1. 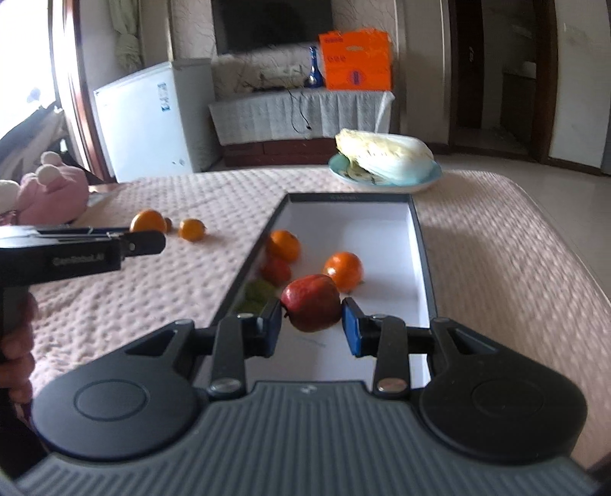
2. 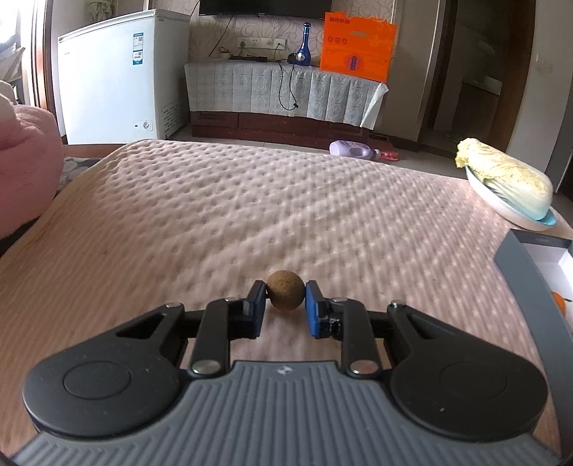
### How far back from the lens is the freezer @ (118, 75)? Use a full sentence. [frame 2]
The freezer @ (118, 75) is at a depth of 115.4 cm.

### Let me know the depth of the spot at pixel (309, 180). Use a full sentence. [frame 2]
Seen from the camera, the spot at pixel (309, 180) lies at a depth of 31.7 cm.

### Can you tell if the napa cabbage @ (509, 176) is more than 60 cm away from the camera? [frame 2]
No.

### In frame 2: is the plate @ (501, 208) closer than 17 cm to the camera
No.

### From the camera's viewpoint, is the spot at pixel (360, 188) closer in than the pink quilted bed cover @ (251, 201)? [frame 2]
No.

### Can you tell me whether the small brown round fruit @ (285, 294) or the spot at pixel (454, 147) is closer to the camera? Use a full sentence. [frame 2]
In the comparison between the small brown round fruit @ (285, 294) and the spot at pixel (454, 147), the closer to the camera is the small brown round fruit @ (285, 294).

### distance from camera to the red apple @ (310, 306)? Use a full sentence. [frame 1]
The red apple @ (310, 306) appears at a camera distance of 13.2 cm.

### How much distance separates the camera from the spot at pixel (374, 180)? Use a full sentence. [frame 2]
The spot at pixel (374, 180) lies at roughly 33.7 cm from the camera.

